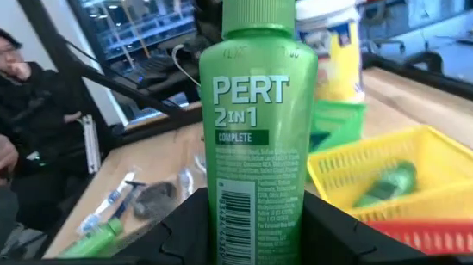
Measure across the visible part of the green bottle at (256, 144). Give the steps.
Actual size ≈ 3.1 cm
Edge pixels: (206, 144), (308, 144)
Size in the image = 308 − 206 = 102 px
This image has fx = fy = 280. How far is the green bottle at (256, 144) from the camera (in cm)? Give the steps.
Depth = focal length × actual size / size in the image = 280 × 3.1 / 102 = 8.5 cm
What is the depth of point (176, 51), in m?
1.06
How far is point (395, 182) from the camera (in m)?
0.31
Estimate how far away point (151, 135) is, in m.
0.77
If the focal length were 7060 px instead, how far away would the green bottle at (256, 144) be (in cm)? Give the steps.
Depth = focal length × actual size / size in the image = 7060 × 3.1 / 102 = 214.6 cm
